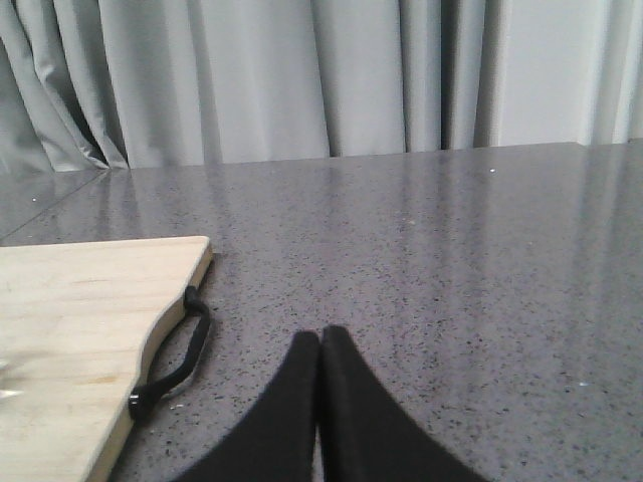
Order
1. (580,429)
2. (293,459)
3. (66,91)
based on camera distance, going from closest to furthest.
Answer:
(293,459)
(580,429)
(66,91)

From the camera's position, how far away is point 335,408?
0.084 metres

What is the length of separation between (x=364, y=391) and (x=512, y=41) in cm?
67.9

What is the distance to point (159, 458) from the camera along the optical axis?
0.213 metres

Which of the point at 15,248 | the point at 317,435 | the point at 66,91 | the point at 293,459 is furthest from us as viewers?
the point at 66,91

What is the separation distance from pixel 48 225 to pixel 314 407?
0.508m

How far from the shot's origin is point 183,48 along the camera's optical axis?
2.211ft

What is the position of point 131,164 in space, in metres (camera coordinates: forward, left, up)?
(0.711, 0.280, 0.096)

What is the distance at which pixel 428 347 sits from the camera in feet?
0.902

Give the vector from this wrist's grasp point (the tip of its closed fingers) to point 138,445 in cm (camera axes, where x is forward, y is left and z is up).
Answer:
(10.4, 8.4, -6.4)

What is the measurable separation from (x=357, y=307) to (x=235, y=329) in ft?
0.257

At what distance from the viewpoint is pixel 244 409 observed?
0.238 meters

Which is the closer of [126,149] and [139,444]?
[139,444]

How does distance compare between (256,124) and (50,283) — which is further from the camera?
(256,124)

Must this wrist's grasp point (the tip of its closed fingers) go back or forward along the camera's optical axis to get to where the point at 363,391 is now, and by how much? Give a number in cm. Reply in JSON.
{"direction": "back", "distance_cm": 3.2}

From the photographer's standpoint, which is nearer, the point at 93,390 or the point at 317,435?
the point at 317,435

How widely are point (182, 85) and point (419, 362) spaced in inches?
22.29

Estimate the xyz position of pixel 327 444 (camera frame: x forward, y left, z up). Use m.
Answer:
(0.096, 0.000, -0.041)

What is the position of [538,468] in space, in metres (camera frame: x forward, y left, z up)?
(0.197, -0.085, -0.095)

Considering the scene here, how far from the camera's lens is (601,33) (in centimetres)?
63.0

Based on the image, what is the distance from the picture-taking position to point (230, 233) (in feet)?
1.494

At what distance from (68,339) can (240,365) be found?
9.5 centimetres

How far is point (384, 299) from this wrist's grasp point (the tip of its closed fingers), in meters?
0.213

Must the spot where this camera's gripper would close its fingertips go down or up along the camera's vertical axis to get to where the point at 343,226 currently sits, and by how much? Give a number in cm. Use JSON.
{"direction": "up", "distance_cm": 3.6}

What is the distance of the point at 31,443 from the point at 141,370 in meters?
0.056

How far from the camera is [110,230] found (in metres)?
0.483

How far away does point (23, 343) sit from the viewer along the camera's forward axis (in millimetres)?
272
